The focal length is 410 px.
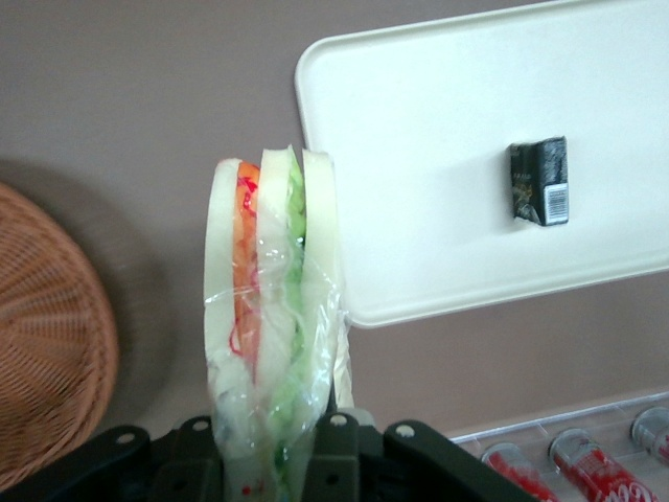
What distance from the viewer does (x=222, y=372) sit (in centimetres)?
11.2

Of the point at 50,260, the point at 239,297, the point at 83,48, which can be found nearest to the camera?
the point at 239,297

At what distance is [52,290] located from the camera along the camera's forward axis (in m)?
0.377

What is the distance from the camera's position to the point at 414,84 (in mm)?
371

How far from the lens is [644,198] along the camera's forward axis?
0.409 metres

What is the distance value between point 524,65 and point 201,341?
1.339 ft

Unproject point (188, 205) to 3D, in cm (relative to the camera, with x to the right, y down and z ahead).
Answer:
(-13.9, -4.8, 37.9)

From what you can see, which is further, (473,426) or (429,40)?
(473,426)

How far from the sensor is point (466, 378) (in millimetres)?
437

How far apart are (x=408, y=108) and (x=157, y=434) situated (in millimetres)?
416

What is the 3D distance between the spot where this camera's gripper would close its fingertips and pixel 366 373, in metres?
0.277

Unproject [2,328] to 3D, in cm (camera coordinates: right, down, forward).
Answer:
(-31.8, 6.9, 38.4)

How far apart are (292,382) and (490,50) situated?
0.374 meters

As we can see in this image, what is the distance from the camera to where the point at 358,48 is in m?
0.361

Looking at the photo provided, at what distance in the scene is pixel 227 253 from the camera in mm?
125

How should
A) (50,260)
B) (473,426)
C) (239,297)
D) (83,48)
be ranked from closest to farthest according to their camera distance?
(239,297)
(83,48)
(50,260)
(473,426)

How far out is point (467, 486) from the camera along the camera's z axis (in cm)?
8.8

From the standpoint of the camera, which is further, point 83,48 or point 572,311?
point 572,311

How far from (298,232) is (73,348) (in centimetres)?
36.5

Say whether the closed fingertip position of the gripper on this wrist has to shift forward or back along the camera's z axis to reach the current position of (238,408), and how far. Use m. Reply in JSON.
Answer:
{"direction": "back", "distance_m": 0.056}

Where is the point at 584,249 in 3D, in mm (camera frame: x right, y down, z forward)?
(256, -7, 416)

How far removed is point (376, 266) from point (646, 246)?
285 mm

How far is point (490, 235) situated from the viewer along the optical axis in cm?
40.6

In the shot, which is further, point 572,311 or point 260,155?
point 572,311

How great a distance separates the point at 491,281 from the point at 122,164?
1.228 ft

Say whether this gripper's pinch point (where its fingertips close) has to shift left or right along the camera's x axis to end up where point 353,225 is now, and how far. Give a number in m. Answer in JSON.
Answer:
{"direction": "right", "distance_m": 0.028}

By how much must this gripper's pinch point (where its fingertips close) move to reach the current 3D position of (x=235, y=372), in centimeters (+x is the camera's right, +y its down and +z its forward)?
(-1.6, -2.0, -5.1)
